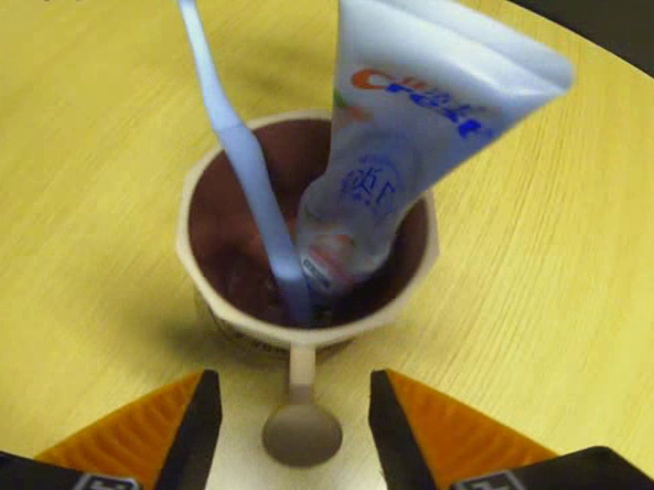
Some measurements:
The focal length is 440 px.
The camera's distance to the surface at 374,476 is greater than its distance to the surface at 199,396 by 69 mm.
The camera's distance to the surface at 164,192 comes out to 233 mm.
Of the pair the surface at 641,80 and the surface at 525,276, the one farther out is the surface at 641,80.
The surface at 117,237 is at a depth of 223 mm.
The range from the camera to the surface at 444,201 is 238 mm.
